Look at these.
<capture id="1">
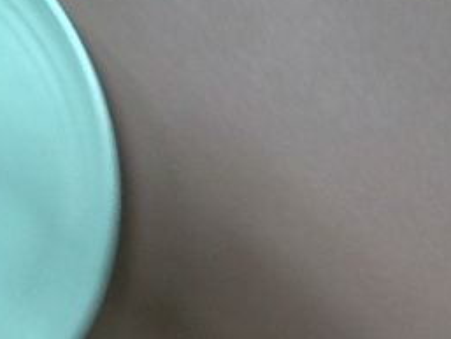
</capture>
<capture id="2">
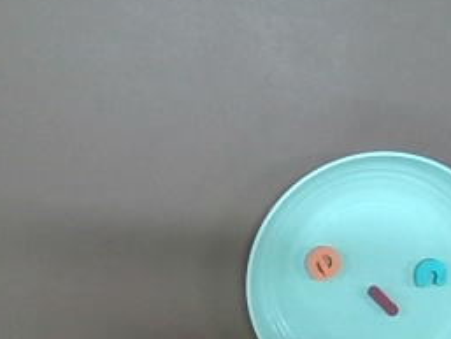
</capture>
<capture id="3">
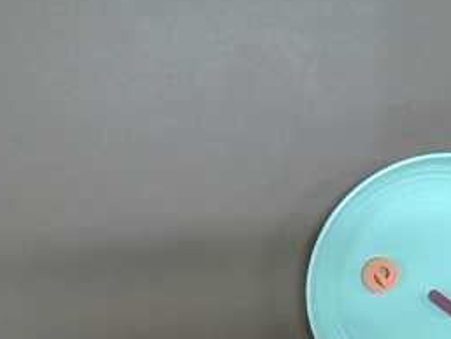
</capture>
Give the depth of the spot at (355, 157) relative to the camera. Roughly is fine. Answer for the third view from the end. Approx. 24 cm
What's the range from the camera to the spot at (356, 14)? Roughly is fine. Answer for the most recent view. Approx. 50 cm
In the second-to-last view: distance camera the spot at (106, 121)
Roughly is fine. Approx. 52 cm
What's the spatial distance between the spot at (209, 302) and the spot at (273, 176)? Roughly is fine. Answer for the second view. Approx. 11 cm
